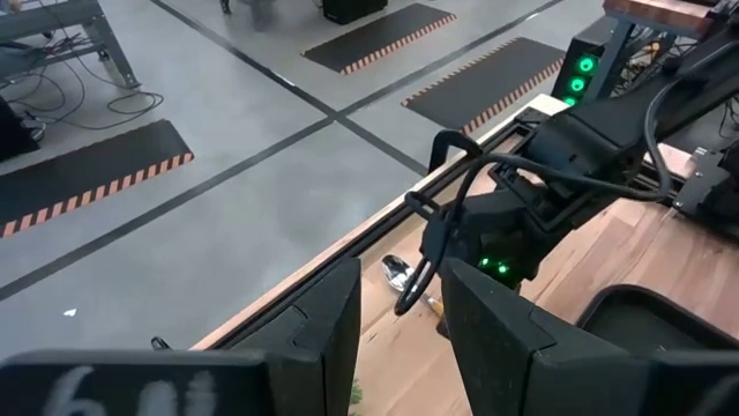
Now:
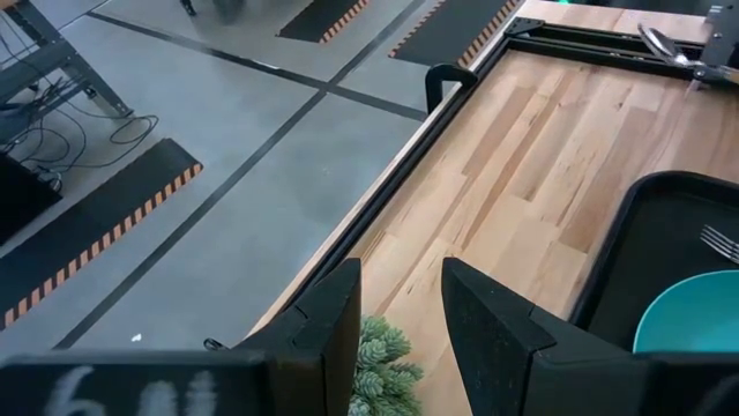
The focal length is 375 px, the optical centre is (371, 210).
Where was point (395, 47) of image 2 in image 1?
[409, 98]
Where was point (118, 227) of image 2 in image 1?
[88, 193]
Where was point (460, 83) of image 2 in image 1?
[465, 152]
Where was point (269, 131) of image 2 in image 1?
[269, 141]
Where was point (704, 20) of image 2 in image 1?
[690, 157]
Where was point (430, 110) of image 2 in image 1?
[431, 168]
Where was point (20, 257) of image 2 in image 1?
out of view
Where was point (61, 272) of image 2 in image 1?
[12, 223]
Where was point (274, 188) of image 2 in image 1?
[258, 198]
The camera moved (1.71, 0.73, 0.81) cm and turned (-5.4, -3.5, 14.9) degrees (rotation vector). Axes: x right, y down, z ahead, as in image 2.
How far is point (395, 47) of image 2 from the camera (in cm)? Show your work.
Match in image 1: (409, 98)
Lens distortion: small
Corrected for the turn = (409, 98) rotated by (5.4, 3.5, -14.9) degrees = (398, 48)
Shift in x = 398 - 395 = 3 px, too small to triangulate
Depth by eye ~ 243.7 cm
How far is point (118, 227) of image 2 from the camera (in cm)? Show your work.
Match in image 1: (88, 193)
Lens distortion: small
Corrected for the turn = (88, 193) rotated by (5.4, 3.5, -14.9) degrees = (123, 227)
Shift in x = 123 - 118 = 5 px, too small to triangulate
Depth by eye ~ 198.8 cm
